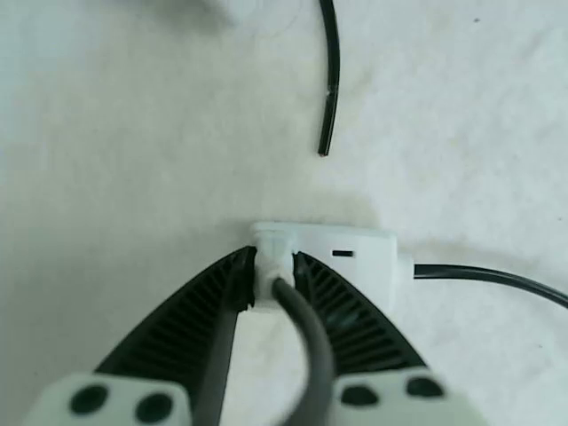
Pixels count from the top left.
Q1. Need depth of the white socket block near x=351, y=261 from the camera. (in centimeters)
A1. The camera is 13.5 centimeters from the white socket block near x=351, y=261.

Q2. Let me check the distance from the white socket block near x=351, y=261 to the spot at x=8, y=345. (in centimeters)
A2. 12.2 centimeters

Q3. If I'm looking through this camera, how far away is the spot at x=264, y=169 (centimeters)?
A3. Roughly 13.4 centimeters from the viewpoint.

Q4. Straight-line distance, the spot at x=264, y=169 to the spot at x=60, y=396 (centimeters)?
A4. Just about 8.5 centimeters.

